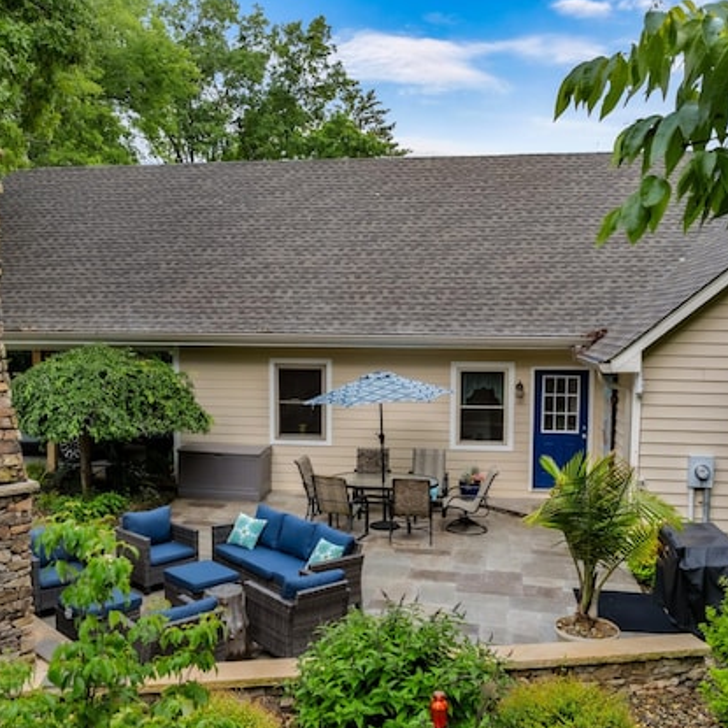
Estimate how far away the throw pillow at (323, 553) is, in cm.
721.9
